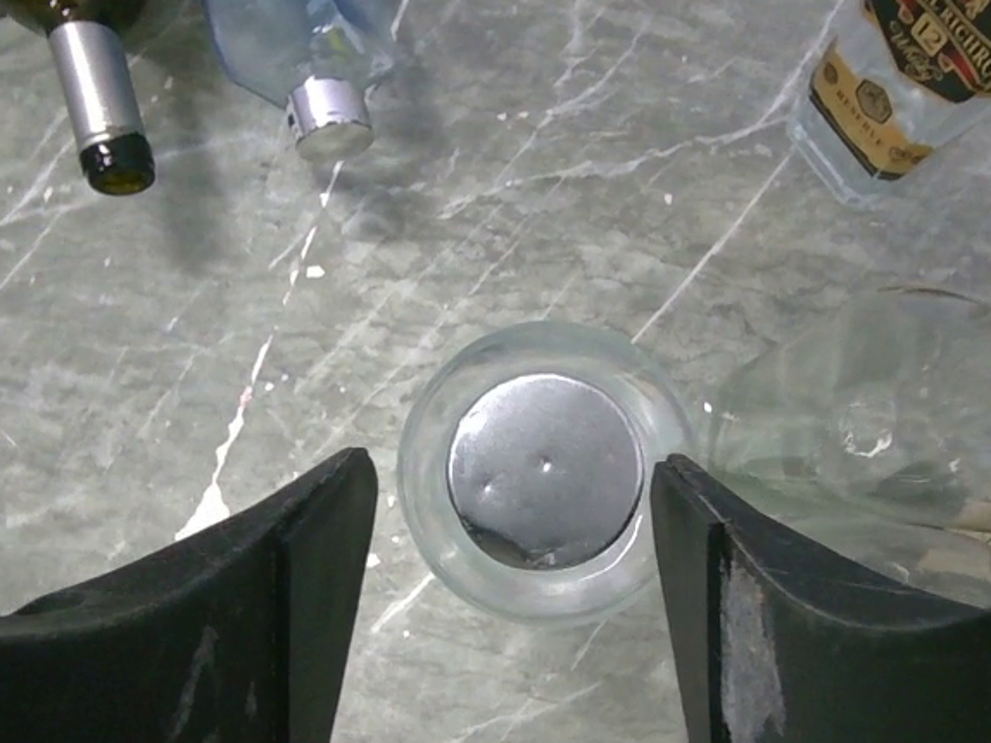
Input: Would the dark wine bottle near (73, 11) have to move leftward in the image to sit directly above or below the silver cap near (546, 463)?
Output: No.
Input: If the photo is cropped starting at the upper edge, would the dark wine bottle near (73, 11) be removed before the silver cap near (546, 463)?
Output: Yes.
Input: Towing the dark wine bottle near (73, 11) and the silver cap near (546, 463) away from the lens together, is the silver cap near (546, 463) the trailing one?
Output: Yes.
Input: If I put my fingers on the right side of the silver cap near (546, 463), from the camera's view, are they between the silver cap near (546, 463) and the dark wine bottle near (73, 11)?
Output: No.
